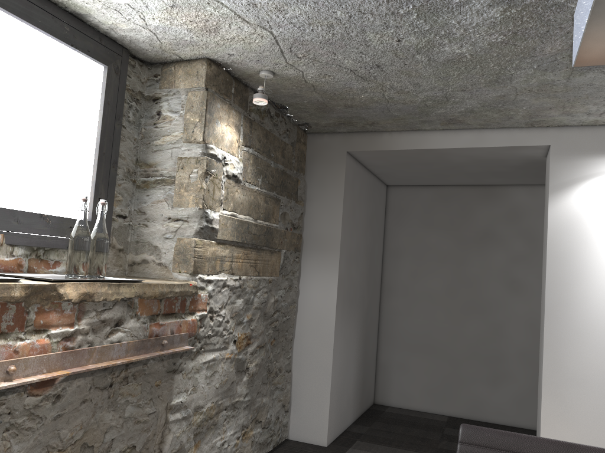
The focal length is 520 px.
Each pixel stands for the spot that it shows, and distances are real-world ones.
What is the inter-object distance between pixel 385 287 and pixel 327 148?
169cm

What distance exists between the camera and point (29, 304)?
62.4 inches

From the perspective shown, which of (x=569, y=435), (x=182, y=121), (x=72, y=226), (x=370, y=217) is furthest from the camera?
(x=370, y=217)

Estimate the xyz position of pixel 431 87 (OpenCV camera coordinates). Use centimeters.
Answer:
(66, -72, 269)

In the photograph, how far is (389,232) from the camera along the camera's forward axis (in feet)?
16.0

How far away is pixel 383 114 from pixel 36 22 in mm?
1935

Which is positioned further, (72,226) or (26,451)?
(72,226)

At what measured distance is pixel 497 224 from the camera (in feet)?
14.9

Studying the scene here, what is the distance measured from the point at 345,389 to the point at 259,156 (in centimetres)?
191

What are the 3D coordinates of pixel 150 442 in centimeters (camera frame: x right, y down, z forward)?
(-62, 89, 214)

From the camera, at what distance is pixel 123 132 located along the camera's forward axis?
2493 millimetres

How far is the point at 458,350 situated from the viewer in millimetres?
4554

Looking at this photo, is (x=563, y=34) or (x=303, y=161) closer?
(x=563, y=34)

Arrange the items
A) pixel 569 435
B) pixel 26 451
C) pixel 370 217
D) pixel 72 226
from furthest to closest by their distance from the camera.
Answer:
pixel 370 217
pixel 569 435
pixel 72 226
pixel 26 451

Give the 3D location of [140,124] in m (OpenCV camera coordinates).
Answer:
(-0.80, -0.51, 2.60)

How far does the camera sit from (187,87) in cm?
254

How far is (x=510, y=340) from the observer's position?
4.41 m

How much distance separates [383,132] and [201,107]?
59.4 inches

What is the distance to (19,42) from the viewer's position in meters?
1.97

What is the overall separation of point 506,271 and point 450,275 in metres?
0.46

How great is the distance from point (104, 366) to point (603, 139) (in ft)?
9.69

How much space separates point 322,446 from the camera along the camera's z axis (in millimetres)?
3508

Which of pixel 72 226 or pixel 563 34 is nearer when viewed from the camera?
pixel 563 34
